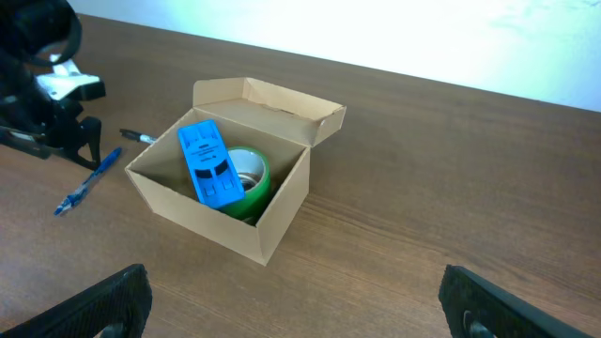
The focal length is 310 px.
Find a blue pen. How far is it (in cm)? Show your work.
Location: (73, 198)
Endpoints: (57, 215), (120, 152)
Size in pixels = sqrt((120 - 57)^2 + (215 - 152)^2) = 89 px
Physical size: about 13.5 cm
Depth = focal length * physical size / size in pixels = 310 * 13.5 / 89 = 47.0 cm
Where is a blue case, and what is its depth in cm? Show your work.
Location: (216, 179)
Endpoints: (190, 171), (229, 157)
Size in pixels = sqrt((229 - 190)^2 + (171 - 157)^2) = 41 px
Physical size: about 5.0 cm
Depth = focal length * physical size / size in pixels = 310 * 5.0 / 41 = 37.8 cm
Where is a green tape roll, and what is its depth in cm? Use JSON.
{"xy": [251, 164], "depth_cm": 43.1}
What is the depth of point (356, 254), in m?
0.408
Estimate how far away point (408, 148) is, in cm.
53.6
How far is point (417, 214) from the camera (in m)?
0.449
